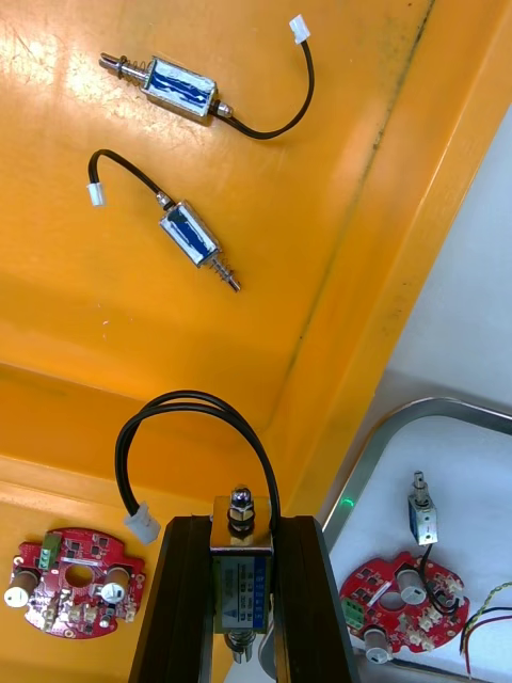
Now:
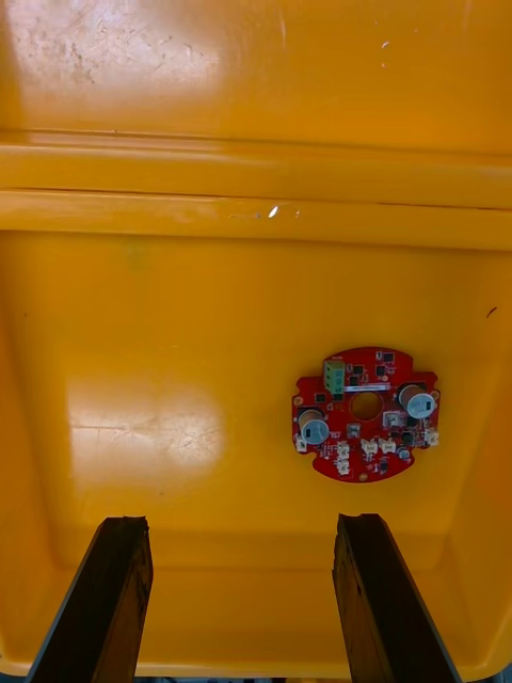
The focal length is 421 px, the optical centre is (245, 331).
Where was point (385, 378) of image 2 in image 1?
[98, 556]
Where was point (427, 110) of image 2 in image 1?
[139, 373]
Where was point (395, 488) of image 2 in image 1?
[110, 641]
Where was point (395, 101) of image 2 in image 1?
[113, 362]
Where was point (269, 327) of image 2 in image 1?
out of view
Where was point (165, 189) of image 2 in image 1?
out of view
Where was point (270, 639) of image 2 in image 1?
out of view
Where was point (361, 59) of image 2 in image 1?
[85, 327]
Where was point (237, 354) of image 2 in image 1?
out of view
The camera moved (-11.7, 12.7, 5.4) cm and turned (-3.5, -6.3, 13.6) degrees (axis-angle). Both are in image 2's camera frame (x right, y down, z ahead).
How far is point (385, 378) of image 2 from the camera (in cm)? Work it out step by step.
In image 1: (98, 556)
Lens distortion: small
With the camera's turn undone = (98, 556) rotated by (3.5, 6.3, -13.6) degrees = (202, 540)
Shift in x = 202 - 385 = -183 px
Pixels from centre = 202 - 245 = -43 px
Depth = (focal length × move right - pixels from centre × move ahead) / shift = (421 × (-11.7) - (-43) × 5.4) / (-183) = (-4925.7 - (-232.2)) / (-183) = -4693.5 / (-183) = 25.6 cm
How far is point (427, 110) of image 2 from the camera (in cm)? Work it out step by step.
In image 1: (139, 373)
Lens distortion: small
With the camera's turn undone = (139, 373) rotated by (3.5, 6.3, -13.6) degrees = (197, 365)
Shift in y = 365 - 110 = 255 px
Pixels from centre = 365 - 331 = 34 px
Depth = (focal length × move down - pixels from centre × move ahead) / shift = (421 × 12.7 - 34 × 5.4) / 255 = (5346.7 - 183.6) / 255 = 5163.1 / 255 = 20.2 cm
